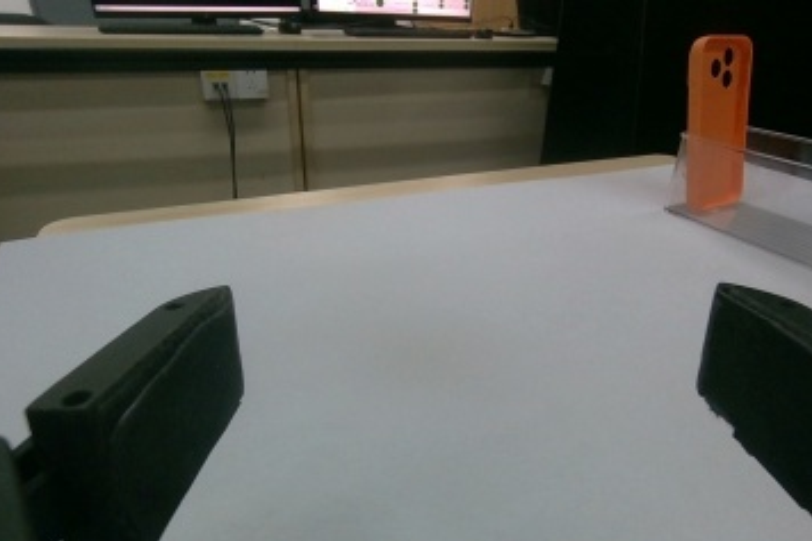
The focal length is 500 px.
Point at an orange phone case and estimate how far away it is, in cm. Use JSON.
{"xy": [719, 58], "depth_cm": 44.5}
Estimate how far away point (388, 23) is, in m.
1.778
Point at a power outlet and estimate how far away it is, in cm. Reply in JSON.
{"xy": [247, 83], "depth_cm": 135.5}
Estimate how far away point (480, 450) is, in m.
0.210
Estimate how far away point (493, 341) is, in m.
0.280
